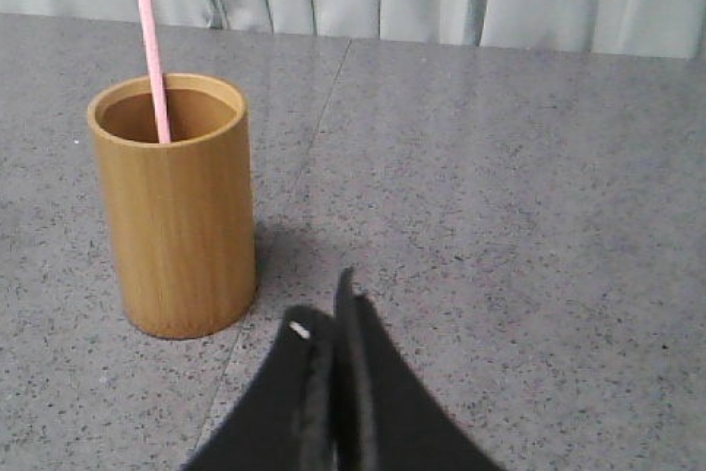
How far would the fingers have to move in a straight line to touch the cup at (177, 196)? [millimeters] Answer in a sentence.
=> The cup at (177, 196) is located 249 millimetres from the end effector's fingertips.
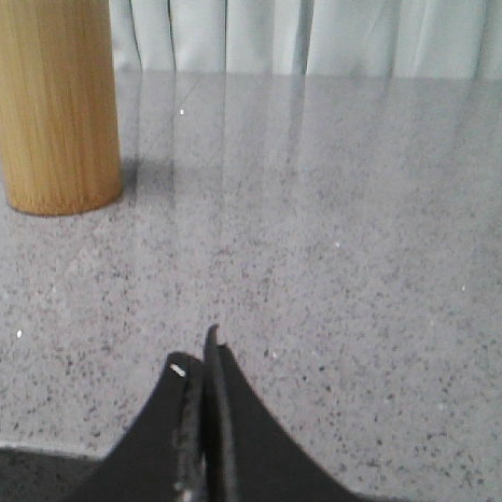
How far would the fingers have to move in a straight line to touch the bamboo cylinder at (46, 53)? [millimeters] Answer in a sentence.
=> The bamboo cylinder at (46, 53) is located 242 millimetres from the end effector's fingertips.
